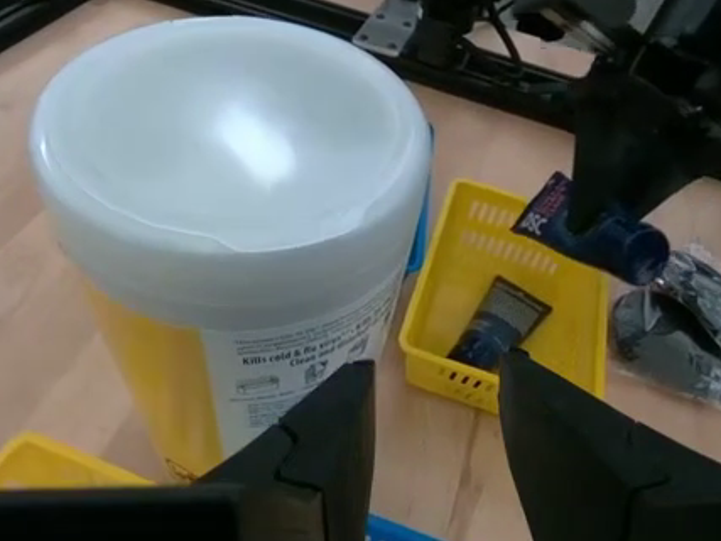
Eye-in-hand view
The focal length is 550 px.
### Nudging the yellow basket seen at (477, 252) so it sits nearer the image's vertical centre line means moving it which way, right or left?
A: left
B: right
A

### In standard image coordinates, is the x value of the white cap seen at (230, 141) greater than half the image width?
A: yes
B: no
B

